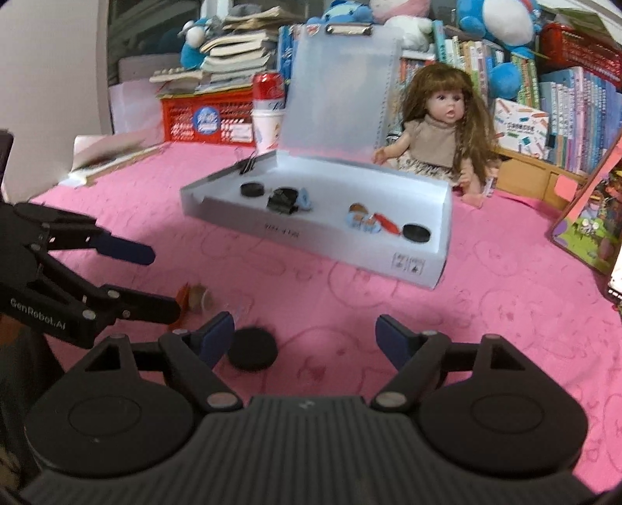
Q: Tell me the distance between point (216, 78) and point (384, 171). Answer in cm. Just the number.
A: 49.1
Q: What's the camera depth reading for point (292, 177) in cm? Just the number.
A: 45.2
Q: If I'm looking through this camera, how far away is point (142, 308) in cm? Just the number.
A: 15.5
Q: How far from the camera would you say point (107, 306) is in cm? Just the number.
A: 13.0
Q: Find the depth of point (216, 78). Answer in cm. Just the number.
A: 60.7
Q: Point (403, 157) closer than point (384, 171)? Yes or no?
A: No
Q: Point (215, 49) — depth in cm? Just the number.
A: 56.9
